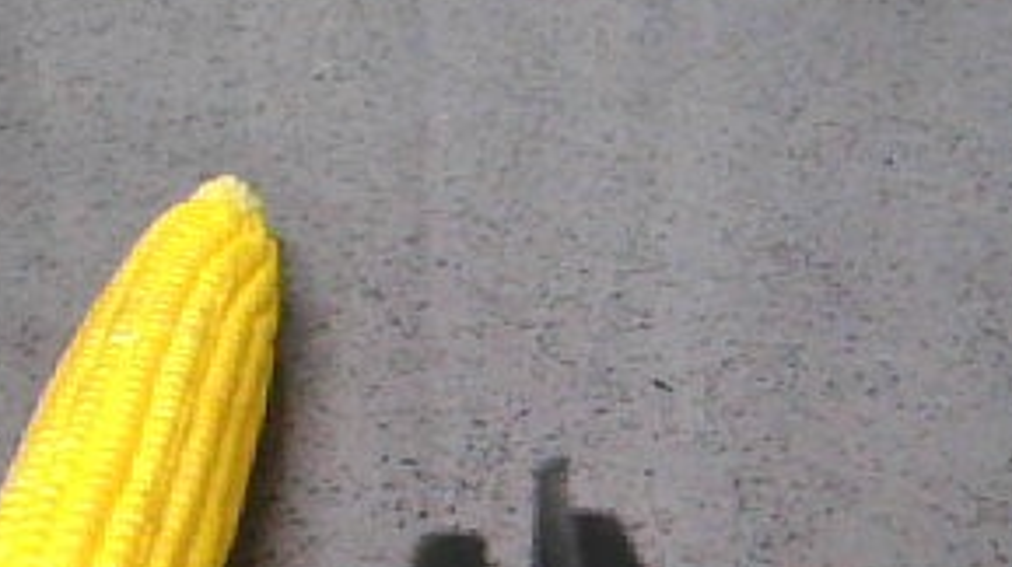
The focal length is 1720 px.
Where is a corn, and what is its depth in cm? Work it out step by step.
Position in the image: (96, 561)
Opposite edges: (29, 429), (244, 495)
Apparent size = √((244 − 29)² + (495 − 429)²) = 225 px
Physical size ≈ 4.8 cm
Distance from the camera = focal length × physical size ÷ apparent size = 1720 × 4.8 ÷ 225 = 36.7 cm
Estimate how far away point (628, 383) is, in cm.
45.2
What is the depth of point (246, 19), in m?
0.617
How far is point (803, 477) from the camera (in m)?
0.424
